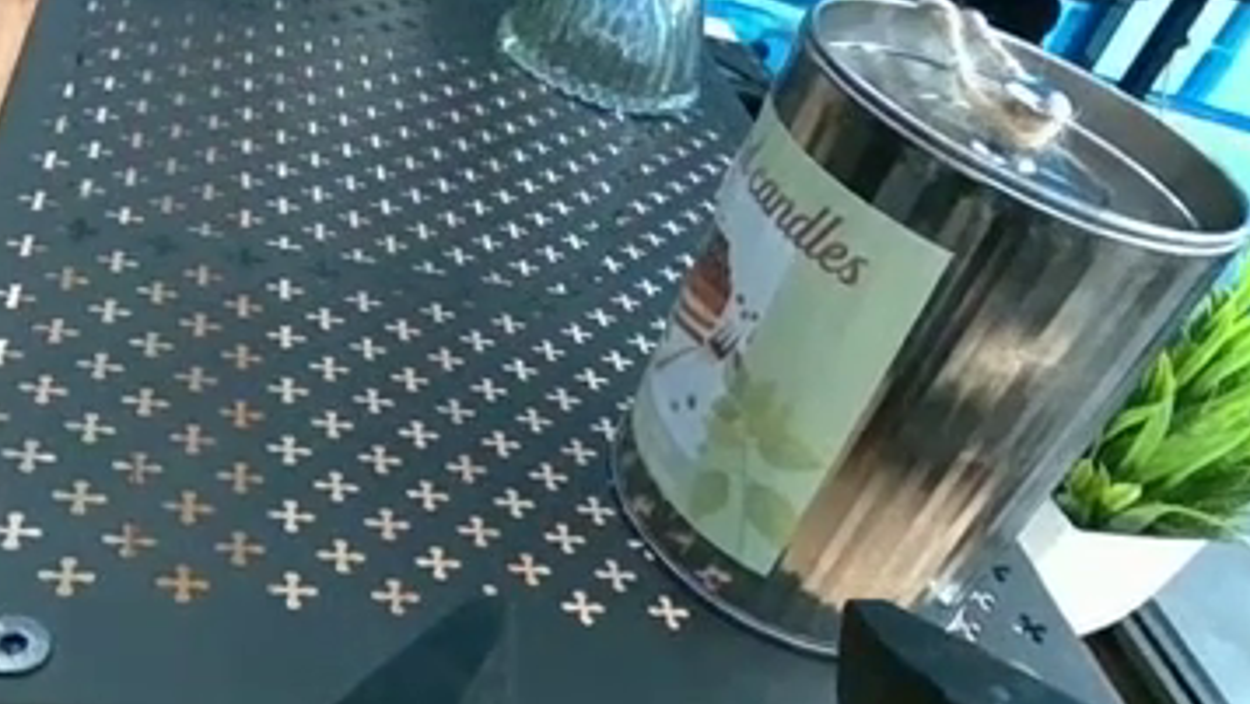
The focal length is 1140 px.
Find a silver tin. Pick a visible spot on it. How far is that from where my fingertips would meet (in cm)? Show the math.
Where the fingertips would meet: at (698, 639), depth ≈ 10.9 cm
Silver tin: at (1083, 229), depth ≈ 15.0 cm
Forward = object depth − fingertip depth = 15.0 − 10.9 = 4.1 cm
Right of the fingertips ≈ 5.5 cm
Down from the fingertips ≈ -4.7 cm
Straight-line distance = √(forward² + right² + down²) = √(4.1² + 5.5² + (-4.7)²) = 8.3 cm
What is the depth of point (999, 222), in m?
0.151
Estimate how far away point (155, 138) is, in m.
0.258
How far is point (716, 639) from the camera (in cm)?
19.9
